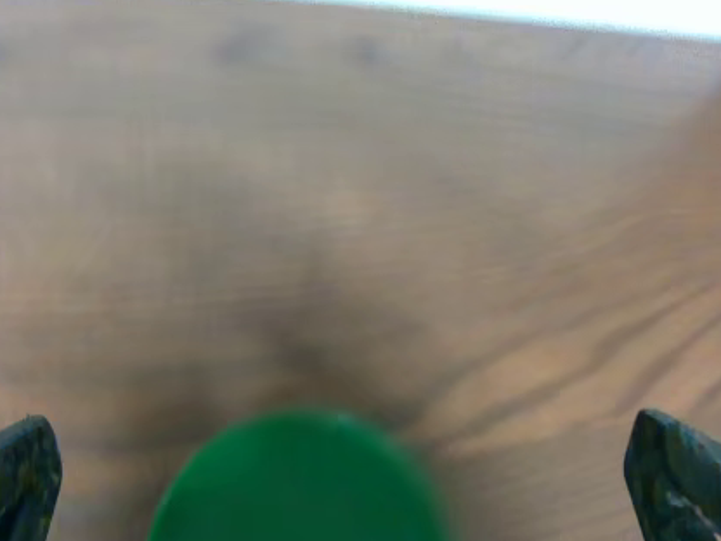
**To get my fingers lined up with the green embossed plastic lid at (300, 496), which way and how far do I move sideways (mm)? Number only. Use signs: + is right.**
-7

**What is the up/down distance the TCP must travel in the tool frame to align with the green embossed plastic lid at (300, 496) (mm)? Number only. Use signs: + is up.**
-26

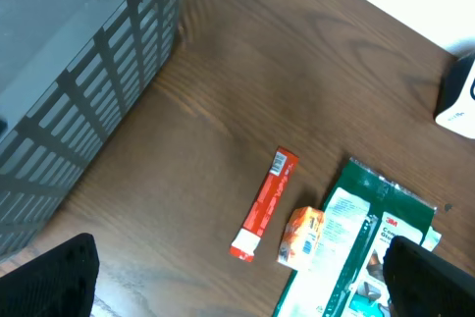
**To get my fingers lined up with the grey basket at (32, 126), which way and how far do I move sideways (mm)? Number only. Positive means right.**
-135

